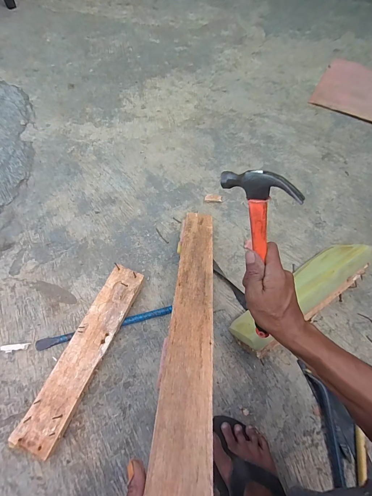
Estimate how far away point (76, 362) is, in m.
0.548
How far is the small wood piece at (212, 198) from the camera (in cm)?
79.0
